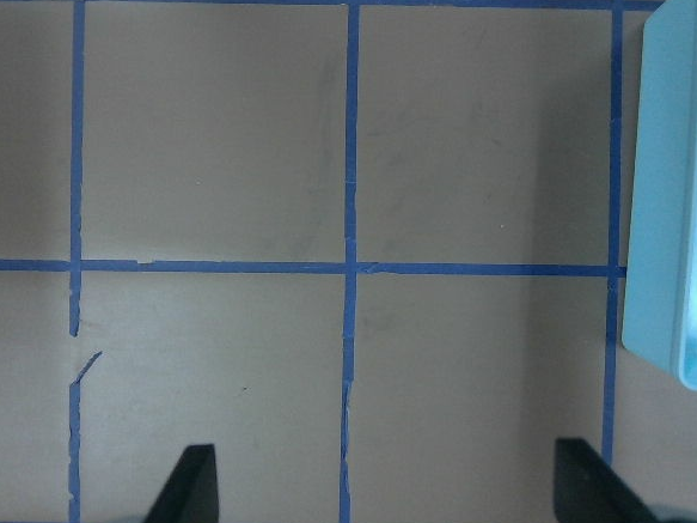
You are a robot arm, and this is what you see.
How far into the scene is pixel (548, 233), counting from the camera? No need to be exact.
Answer:
51 cm
What's the z-distance of pixel (384, 114) from the camera? No need to be exact.
Answer:
50 cm
Estimate the distance from the camera to pixel (591, 372). No need to be exact.
Answer:
51 cm
I'd like the distance from the camera to pixel (544, 362). No need to be exact.
Answer:
51 cm
How far is pixel (384, 114) away from pixel (236, 163)? No need to be exact.
Answer:
14 cm
Please tell me the depth of pixel (248, 299) as seen from the camera. No need to be exact.
Answer:
50 cm
Tell me how far into the scene pixel (236, 163) sits, measured from the camera. No need to be exact.
Answer:
50 cm
Give me the depth of pixel (166, 4). No need to be exact.
Answer:
49 cm
